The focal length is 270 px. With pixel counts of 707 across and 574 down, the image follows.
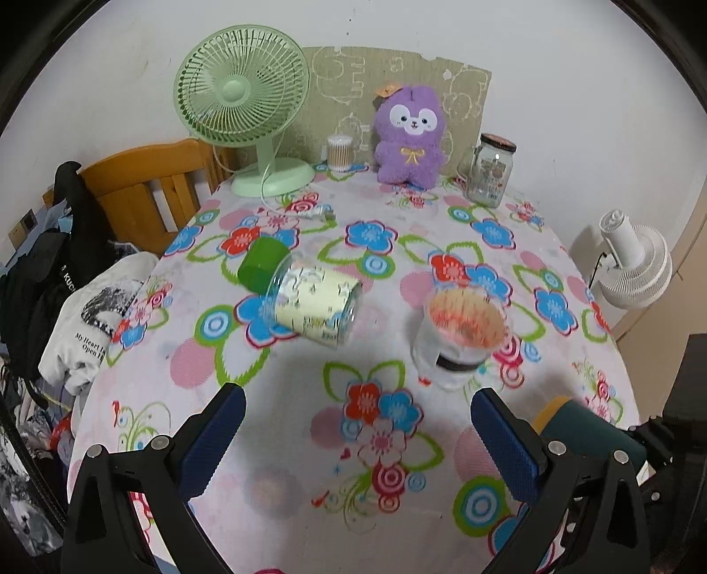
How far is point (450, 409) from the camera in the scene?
0.22m

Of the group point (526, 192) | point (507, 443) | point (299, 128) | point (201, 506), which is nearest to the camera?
point (507, 443)

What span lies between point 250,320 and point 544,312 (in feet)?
1.20

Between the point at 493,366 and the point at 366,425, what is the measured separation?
5.62 inches

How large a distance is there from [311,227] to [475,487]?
382mm

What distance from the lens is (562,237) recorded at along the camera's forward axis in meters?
0.65

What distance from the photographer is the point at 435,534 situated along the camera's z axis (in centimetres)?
15.0

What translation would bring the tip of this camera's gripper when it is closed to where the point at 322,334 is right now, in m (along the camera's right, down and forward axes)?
(-0.028, -0.013, 0.100)

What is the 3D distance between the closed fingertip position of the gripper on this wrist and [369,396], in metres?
0.11

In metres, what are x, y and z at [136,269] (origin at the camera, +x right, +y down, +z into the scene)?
(-0.512, -0.091, 0.475)

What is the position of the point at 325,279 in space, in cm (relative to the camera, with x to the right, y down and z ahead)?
(-2.5, -2.5, 22.7)

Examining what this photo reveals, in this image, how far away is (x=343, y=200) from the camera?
0.45 metres

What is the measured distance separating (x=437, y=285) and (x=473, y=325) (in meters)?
0.11

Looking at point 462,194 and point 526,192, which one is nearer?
point 462,194

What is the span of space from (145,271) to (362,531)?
64.8 cm

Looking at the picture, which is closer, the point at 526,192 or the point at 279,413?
the point at 279,413

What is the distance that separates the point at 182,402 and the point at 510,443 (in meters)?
0.26

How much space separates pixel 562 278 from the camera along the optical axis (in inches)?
13.73

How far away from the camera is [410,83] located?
15.95 inches

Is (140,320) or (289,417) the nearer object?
(289,417)

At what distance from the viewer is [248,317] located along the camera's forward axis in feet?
0.91

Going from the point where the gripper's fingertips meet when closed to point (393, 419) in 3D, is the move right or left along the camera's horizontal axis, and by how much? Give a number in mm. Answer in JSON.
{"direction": "right", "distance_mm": 32}

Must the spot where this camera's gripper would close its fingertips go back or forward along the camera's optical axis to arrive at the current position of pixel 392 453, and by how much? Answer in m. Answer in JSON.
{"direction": "forward", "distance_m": 0.066}

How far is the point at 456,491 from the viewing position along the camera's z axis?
173 mm

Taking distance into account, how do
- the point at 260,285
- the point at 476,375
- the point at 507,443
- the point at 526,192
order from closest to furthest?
the point at 507,443
the point at 476,375
the point at 260,285
the point at 526,192

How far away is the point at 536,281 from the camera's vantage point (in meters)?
0.34

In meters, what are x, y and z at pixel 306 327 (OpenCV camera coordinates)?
(-0.042, 0.016, 0.230)
